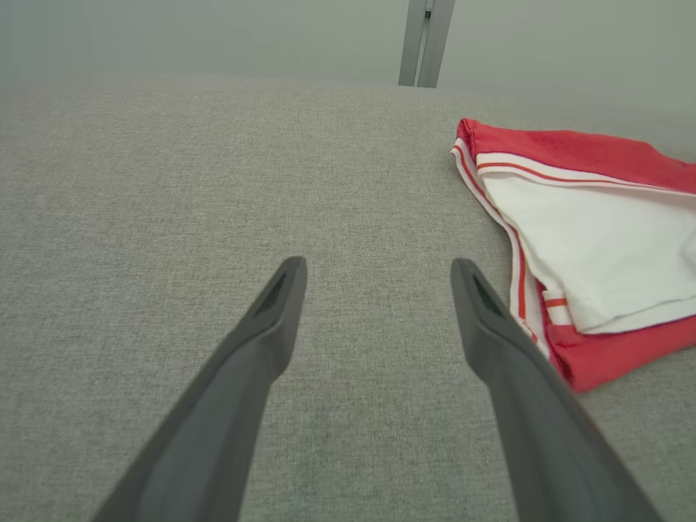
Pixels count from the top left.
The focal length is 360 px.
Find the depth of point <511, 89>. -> 72.2 centimeters.
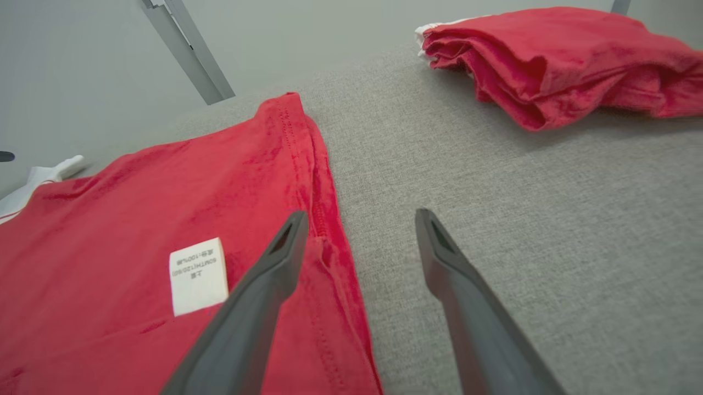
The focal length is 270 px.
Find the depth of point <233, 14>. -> 53.1 centimeters.
